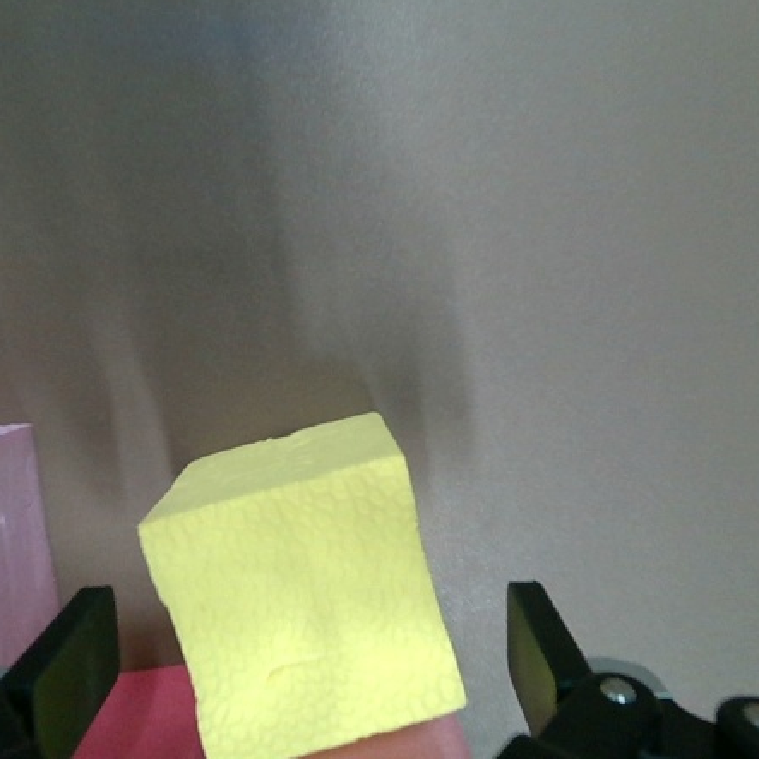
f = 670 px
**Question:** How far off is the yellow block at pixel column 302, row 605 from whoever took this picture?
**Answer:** 13.7 cm

